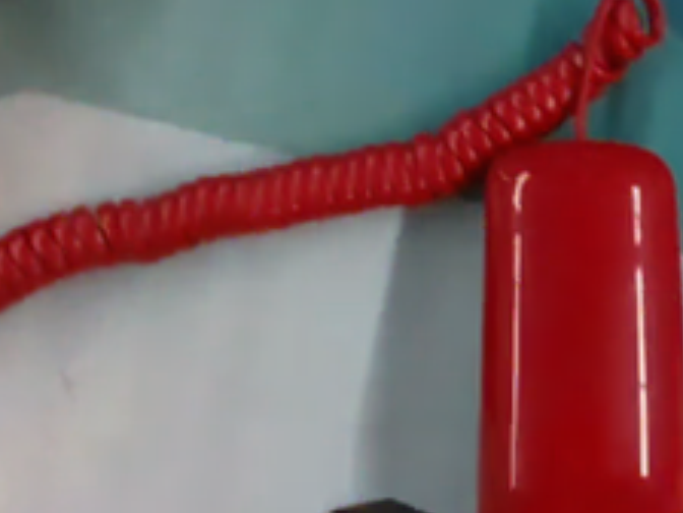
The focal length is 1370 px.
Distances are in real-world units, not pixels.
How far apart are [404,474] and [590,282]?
0.071 metres

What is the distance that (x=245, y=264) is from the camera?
33.8 centimetres

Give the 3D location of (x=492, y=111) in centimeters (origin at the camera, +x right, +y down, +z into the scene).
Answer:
(3.5, -3.4, 32.4)

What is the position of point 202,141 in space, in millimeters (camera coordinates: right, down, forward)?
(-33, -28, 339)

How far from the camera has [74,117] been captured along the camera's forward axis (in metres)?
0.341

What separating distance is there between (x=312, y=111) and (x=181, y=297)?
0.054 m

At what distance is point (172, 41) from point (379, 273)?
7.5 cm

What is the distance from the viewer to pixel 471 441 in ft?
1.099

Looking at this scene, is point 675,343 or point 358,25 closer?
point 675,343

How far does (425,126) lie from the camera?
0.336 meters

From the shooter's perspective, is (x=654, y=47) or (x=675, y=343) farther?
(x=654, y=47)

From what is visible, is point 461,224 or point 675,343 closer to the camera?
point 675,343

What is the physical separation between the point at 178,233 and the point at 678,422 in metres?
0.123

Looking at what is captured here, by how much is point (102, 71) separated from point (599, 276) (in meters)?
0.130

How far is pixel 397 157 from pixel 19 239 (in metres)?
0.087

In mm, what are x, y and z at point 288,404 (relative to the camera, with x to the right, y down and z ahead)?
(-12, 35, 337)

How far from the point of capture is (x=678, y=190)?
1.087 feet

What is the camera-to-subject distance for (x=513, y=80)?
0.333m

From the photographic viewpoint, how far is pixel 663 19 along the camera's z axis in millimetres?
326

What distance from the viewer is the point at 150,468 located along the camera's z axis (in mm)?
339

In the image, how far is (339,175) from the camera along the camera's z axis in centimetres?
32.6
